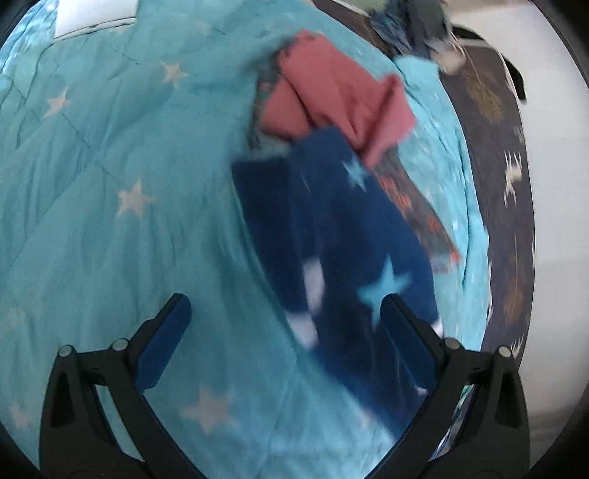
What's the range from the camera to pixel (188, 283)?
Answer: Approx. 12.5 centimetres
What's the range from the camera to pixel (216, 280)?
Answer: Approx. 12.9 centimetres
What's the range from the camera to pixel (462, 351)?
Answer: Approx. 5.7 centimetres
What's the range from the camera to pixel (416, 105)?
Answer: Approx. 48.7 centimetres
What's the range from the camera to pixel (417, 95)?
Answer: Approx. 52.0 centimetres
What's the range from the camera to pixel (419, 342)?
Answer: Approx. 7.0 centimetres
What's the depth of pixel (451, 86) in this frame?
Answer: Approx. 61.7 centimetres
